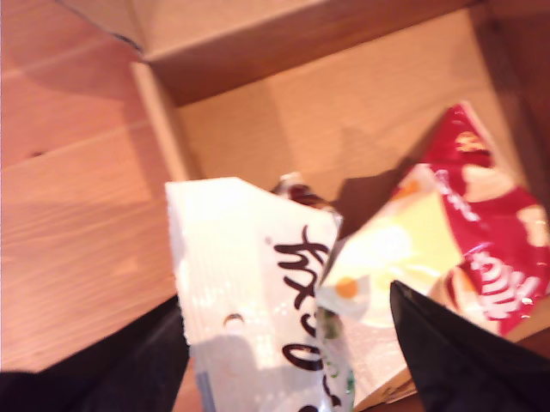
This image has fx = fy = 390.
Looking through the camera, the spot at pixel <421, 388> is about 11.0cm away.
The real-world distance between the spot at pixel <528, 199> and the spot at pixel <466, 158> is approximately 3.5cm.
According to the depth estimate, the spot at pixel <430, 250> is 14.7cm from the camera.
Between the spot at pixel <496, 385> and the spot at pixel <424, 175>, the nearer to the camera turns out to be the spot at pixel <496, 385>.
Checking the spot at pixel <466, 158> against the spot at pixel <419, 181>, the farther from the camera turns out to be the spot at pixel <466, 158>.
